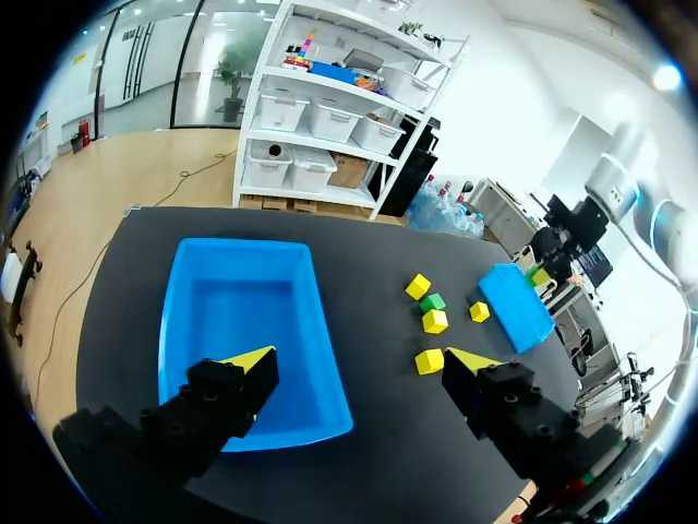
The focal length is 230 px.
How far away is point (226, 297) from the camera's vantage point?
0.877 ft

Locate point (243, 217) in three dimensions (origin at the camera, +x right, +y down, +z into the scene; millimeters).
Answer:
(-212, -90, 376)

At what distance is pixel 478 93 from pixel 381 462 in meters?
2.687

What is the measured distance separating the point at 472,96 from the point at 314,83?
1541mm

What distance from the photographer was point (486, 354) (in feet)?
1.282

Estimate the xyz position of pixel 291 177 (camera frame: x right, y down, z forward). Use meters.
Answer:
(-0.476, -0.628, 1.476)

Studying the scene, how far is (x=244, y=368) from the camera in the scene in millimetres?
74

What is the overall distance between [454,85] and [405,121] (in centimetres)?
71.7

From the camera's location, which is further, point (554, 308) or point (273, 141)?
point (554, 308)

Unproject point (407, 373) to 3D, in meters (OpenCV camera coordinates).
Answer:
(0.069, 0.155, 0.304)

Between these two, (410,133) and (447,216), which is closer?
(410,133)

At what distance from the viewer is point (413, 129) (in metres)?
1.521

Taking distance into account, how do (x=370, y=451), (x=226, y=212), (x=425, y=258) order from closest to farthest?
(x=370, y=451)
(x=226, y=212)
(x=425, y=258)

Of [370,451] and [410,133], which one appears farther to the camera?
[410,133]

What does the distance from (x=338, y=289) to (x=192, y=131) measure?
120.80 inches

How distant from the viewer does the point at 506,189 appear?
88.83 inches

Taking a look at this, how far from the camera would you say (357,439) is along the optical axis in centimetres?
21.5

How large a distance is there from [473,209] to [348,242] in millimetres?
2039

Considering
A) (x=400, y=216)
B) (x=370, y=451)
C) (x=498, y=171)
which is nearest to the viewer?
(x=370, y=451)

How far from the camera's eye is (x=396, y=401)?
0.268 m

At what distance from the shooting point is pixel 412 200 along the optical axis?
2039mm

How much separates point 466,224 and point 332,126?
50.75 inches

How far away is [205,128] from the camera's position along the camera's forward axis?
80.13 inches
